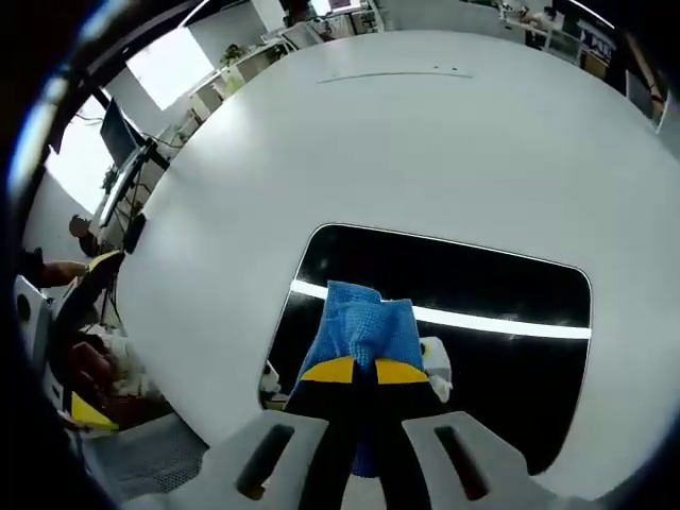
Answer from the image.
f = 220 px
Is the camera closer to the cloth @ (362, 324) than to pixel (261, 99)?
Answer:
yes
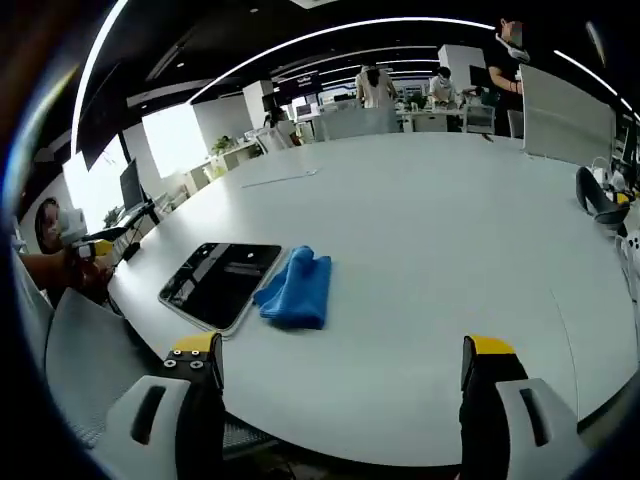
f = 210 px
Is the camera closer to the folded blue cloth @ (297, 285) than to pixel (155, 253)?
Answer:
yes
